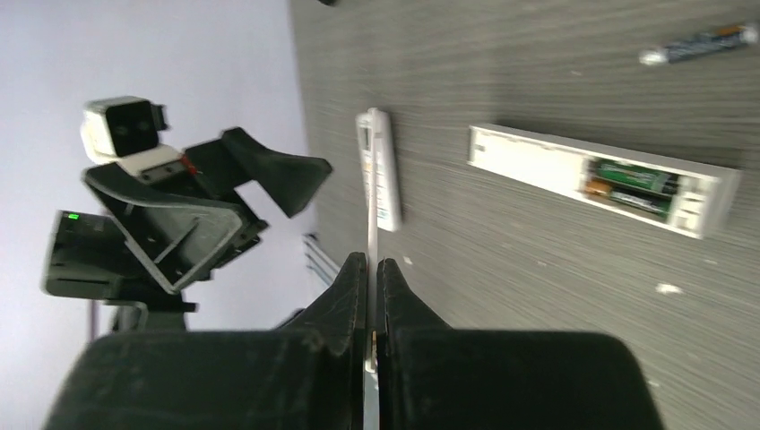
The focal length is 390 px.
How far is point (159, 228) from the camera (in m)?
0.256
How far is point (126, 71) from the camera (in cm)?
59.3
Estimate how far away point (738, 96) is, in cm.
16.6
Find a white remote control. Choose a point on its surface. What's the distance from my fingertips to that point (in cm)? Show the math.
Where the fingertips would meet: pixel (374, 260), depth: about 14.9 cm
White remote control: pixel (373, 121), depth: about 41.9 cm
Forward = object depth - fingertip depth = 41.9 - 14.9 = 27.0 cm
Right of the fingertips: about -0.7 cm
Down from the fingertips: about -12.0 cm
Total distance = sqrt(forward^2 + right^2 + down^2) = sqrt(27.0^2 + (-0.7)^2 + (-12.0)^2) = 29.6 cm
